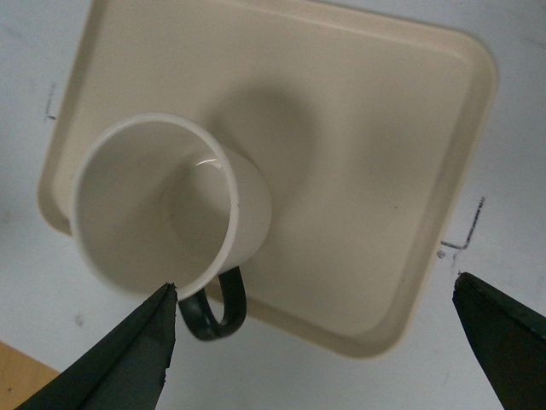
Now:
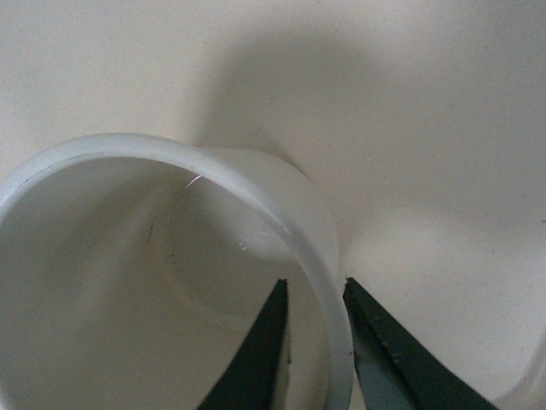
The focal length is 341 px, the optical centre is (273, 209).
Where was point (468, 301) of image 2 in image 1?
[358, 256]
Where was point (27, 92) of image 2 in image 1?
[110, 109]
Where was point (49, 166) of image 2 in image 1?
[138, 123]
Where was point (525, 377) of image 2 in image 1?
[391, 311]
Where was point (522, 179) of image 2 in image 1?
[389, 181]
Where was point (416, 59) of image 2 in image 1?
[332, 109]
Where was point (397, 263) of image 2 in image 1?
[316, 228]
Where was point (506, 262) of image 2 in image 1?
[380, 231]
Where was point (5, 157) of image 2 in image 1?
[87, 146]
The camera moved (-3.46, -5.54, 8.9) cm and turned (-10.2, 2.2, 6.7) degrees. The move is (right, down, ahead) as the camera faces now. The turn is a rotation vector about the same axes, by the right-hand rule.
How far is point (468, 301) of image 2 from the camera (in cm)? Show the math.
Same point in image 1: (358, 256)
Lens distortion: small
Corrected for the turn = (358, 256) rotated by (10.2, -2.2, -6.7) degrees = (345, 186)
Parallax in x = 345 - 468 = -123 px
Pixels from centre = 345 - 273 = 72 px
Depth = (focal length × move right - pixels from centre × move ahead) / parallax = (341 × (-3.46) - 72 × 8.9) / (-123) = (-1179.86 - 640.8) / (-123) = -1820.66 / (-123) = 14.8 cm
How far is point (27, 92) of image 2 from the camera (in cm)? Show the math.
Same point in image 1: (110, 109)
Lens distortion: small
Corrected for the turn = (110, 109) rotated by (10.2, -2.2, -6.7) degrees = (66, 59)
Parallax in x = 66 - 27 = 39 px
Pixels from centre = 66 - 273 = -207 px
Depth = (focal length × move right - pixels from centre × move ahead) / parallax = (341 × (-3.46) - (-207) × 8.9) / 39 = (-1179.86 - (-1842.3)) / 39 = 662.44 / 39 = 17.0 cm
